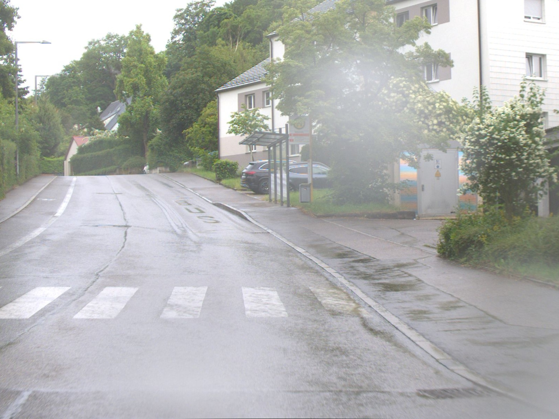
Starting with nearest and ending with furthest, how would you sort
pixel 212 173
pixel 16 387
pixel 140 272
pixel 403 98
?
1. pixel 16 387
2. pixel 140 272
3. pixel 403 98
4. pixel 212 173

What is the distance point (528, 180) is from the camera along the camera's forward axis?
19649 millimetres

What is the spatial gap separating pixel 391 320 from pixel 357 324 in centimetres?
48

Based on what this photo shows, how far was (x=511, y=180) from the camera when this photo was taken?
761 inches

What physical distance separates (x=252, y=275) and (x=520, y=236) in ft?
14.1

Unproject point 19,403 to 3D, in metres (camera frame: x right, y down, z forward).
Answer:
(-1.84, 1.36, 8.45)

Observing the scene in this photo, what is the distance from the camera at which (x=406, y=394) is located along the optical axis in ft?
29.2

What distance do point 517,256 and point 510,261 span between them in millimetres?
244

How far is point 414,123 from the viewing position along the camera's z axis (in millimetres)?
39862

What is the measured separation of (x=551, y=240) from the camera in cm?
1737

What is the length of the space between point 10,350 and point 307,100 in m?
30.1

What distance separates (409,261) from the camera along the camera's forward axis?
21.5 metres

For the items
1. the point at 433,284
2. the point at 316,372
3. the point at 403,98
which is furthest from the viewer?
the point at 403,98

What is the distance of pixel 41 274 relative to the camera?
62.2 feet

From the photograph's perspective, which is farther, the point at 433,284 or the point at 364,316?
the point at 433,284

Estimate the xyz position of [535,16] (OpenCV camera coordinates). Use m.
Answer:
(12.07, -9.03, 56.50)

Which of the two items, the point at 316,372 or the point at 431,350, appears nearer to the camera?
the point at 316,372

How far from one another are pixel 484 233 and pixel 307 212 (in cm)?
1973

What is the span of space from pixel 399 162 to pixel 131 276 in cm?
2524

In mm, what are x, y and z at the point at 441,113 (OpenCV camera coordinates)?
(6295, -3721, 46647)

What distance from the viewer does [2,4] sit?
38126 mm

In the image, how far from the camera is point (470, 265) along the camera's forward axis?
1999cm

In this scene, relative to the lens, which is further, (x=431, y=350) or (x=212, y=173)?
(x=212, y=173)
